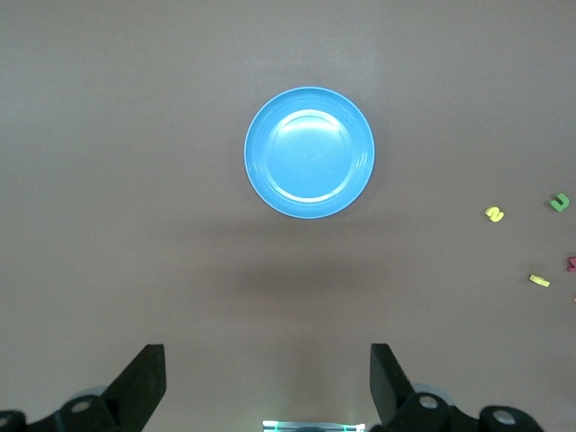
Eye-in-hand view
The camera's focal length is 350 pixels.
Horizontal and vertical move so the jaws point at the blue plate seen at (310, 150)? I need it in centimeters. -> Needs 4.0 cm right and 13.6 cm up to point at the blue plate seen at (310, 150).
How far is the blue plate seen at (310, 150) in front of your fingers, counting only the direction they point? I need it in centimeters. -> Around 39.4 cm forward.
